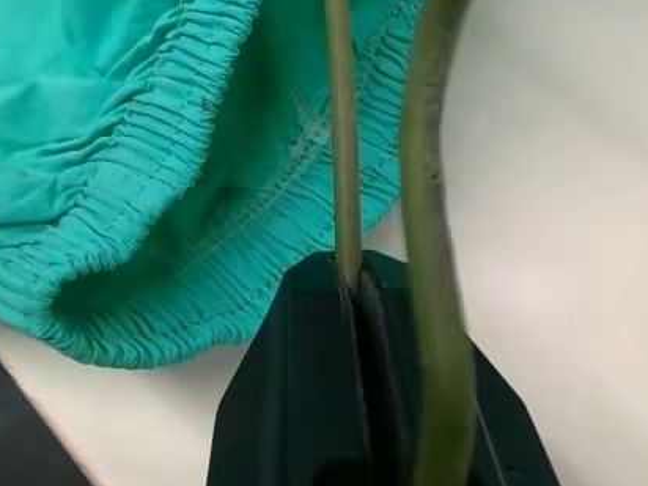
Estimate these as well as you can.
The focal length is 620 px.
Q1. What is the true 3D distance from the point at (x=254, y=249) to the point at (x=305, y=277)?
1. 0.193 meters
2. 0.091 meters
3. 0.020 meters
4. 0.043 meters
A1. 4

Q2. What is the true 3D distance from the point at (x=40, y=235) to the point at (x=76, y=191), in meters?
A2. 0.011 meters.

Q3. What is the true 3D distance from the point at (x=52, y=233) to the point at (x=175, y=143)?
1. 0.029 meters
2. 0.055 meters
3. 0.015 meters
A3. 1

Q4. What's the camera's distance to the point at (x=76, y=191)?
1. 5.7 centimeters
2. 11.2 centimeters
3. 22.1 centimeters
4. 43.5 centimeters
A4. 2

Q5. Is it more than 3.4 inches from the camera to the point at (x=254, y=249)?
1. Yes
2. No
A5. 1

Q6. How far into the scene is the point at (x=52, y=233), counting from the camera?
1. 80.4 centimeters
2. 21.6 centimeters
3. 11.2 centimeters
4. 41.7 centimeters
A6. 3

